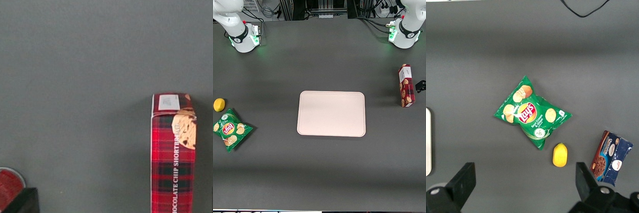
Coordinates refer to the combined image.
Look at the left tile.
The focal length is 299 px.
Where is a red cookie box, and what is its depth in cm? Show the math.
Pixel: (173, 189)
Edge pixels: (150, 183), (193, 183)
Size in pixels = 193 − 150 = 43 px
Real size ≈ 3.8 cm
Depth = focal length × real size / size in pixels = 299 × 3.8 / 43 = 26.4 cm
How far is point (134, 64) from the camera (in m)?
0.333
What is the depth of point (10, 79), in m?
0.341
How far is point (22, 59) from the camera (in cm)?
33.5
